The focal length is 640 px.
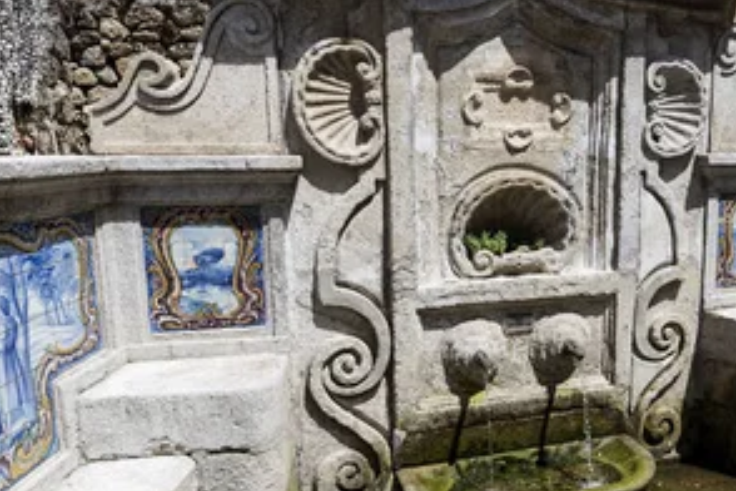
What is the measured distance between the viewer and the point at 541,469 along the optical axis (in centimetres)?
363

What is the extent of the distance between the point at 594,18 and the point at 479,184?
1.19 metres

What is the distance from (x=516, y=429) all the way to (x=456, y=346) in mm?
772

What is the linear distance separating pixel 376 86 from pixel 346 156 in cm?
40

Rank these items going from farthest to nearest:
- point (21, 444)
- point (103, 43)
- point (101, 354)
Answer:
point (103, 43) → point (101, 354) → point (21, 444)

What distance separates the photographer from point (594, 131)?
3.85 m

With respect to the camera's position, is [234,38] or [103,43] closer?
[234,38]

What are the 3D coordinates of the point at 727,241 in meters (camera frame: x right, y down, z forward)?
(2.47, -0.03, 4.04)

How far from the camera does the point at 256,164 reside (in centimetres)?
339

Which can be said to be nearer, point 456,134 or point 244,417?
point 244,417

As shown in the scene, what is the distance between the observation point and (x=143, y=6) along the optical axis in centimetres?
825

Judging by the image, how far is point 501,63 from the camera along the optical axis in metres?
3.71

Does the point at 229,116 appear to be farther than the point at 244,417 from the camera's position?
Yes

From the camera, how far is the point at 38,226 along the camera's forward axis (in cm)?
294

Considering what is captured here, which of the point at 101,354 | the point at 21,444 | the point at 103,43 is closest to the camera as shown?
the point at 21,444

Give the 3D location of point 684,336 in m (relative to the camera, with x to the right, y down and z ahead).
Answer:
(2.16, 0.62, 4.03)

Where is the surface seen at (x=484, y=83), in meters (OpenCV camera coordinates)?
(0.70, -0.93, 3.71)

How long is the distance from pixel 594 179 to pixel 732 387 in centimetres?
166

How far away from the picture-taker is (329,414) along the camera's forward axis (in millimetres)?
3662

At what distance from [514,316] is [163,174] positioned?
207 centimetres

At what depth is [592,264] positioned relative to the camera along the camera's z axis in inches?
155

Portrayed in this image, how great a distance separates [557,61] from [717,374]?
2.32m

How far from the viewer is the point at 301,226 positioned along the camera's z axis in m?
3.60
